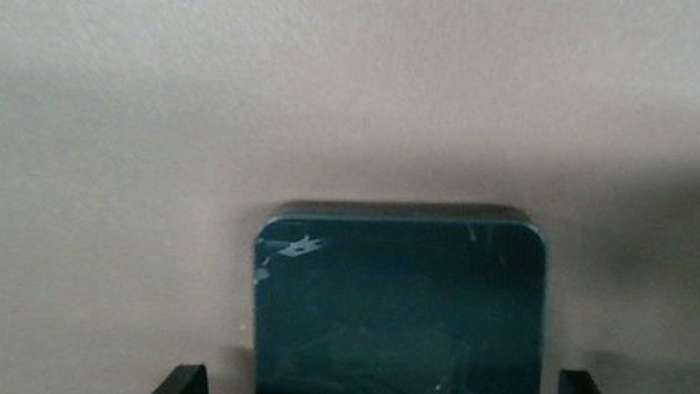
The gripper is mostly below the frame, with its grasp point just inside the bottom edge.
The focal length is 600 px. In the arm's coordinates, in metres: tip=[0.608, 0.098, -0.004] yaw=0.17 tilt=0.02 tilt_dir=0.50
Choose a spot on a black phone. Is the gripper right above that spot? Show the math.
Black phone: pixel (399, 357)
Where the gripper would land: (388, 383)
Gap right in the image ~ 0.004 m
Gap up in the image ~ 0.015 m
Image right, in the arm's axes = (cos(yaw), sin(yaw)) = (cos(0.17), sin(0.17)) = (0.986, 0.169)
Image up, in the arm's axes = (-sin(yaw), cos(yaw)) = (-0.169, 0.986)
Move = gap right * image right + gap up * image up = 0.004 * (0.986, 0.169) + 0.015 * (-0.169, 0.986) = (0.001, 0.015) m
Target = tip + move = (0.608, 0.098) + (0.001, 0.015) = (0.609, 0.113) m
Length of the move = sqrt(0.001**2 + 0.015**2) = 0.015 m
Lined up (within 0.02 m)? 0.015 < 0.02, so yes
